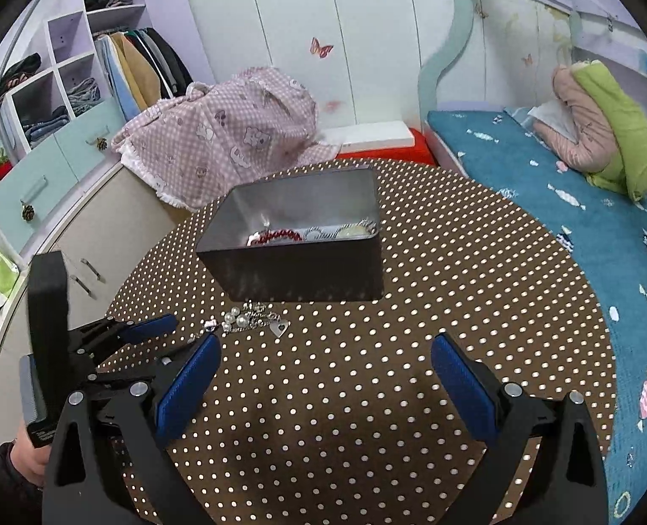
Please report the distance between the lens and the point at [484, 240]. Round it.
22cm

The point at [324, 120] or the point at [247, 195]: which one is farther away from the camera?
the point at [324, 120]

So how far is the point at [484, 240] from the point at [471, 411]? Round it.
20cm

